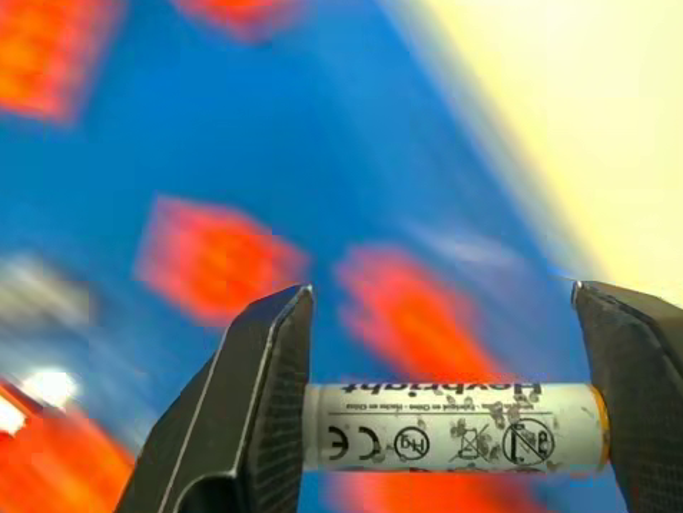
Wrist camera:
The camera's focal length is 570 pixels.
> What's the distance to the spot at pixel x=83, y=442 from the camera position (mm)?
155 millimeters
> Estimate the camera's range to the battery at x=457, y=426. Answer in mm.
86 millimeters
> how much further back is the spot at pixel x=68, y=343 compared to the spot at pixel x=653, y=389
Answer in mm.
96 millimeters
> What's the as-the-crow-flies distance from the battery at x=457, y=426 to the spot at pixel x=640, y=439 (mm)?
25 millimeters
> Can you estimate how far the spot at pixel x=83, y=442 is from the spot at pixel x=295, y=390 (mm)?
99 millimeters
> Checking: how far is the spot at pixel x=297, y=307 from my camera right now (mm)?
92 millimeters
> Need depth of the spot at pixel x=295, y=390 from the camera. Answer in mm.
85 millimeters
